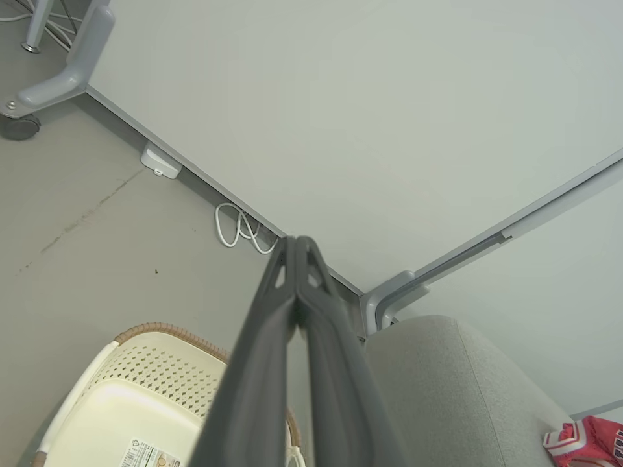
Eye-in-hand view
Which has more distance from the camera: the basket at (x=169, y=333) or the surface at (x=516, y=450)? It would be the surface at (x=516, y=450).
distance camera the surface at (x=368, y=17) Depth: 0.564 meters.
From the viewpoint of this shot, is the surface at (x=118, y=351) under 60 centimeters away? yes
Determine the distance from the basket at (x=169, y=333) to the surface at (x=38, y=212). Close to 0.348 meters.
